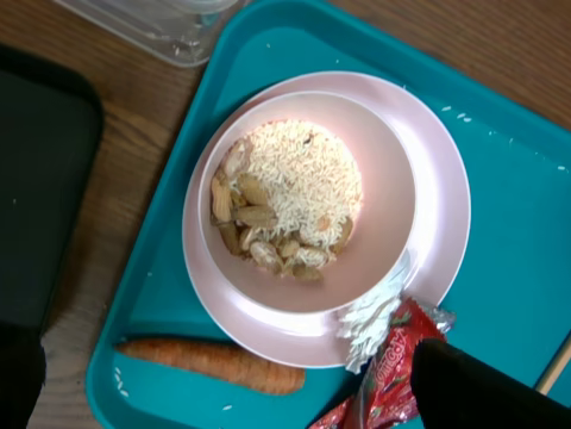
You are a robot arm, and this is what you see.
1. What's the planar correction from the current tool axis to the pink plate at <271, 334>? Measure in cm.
3 cm right; 11 cm down.
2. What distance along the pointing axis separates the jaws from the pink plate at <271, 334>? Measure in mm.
~125 mm.
